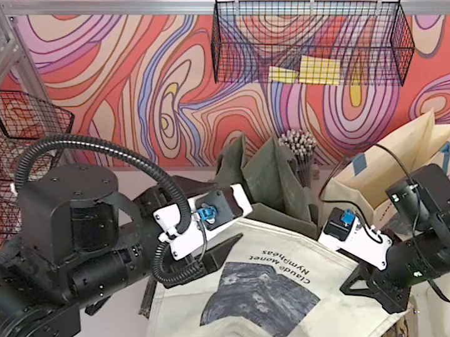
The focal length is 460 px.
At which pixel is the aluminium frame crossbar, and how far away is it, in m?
(220, 6), 0.897 m
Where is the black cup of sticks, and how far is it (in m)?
(299, 145), 1.019 m
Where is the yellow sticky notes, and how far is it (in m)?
(315, 69), 0.937 m
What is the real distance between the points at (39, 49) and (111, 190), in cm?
81.2
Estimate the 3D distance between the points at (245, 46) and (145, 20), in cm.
21.6
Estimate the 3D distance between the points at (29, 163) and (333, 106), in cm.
89.4
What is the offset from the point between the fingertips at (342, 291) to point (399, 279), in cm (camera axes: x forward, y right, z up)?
-9.7, 5.7, 3.2
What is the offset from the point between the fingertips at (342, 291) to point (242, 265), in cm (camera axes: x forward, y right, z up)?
0.1, -14.7, 3.8
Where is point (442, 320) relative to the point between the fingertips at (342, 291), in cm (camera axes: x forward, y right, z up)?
16.6, 20.7, -8.1
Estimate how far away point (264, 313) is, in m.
0.777
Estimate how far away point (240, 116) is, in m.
1.152
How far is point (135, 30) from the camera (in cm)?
97.6
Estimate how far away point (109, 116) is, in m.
1.137
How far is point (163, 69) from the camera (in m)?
1.055
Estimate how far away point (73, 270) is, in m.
0.387
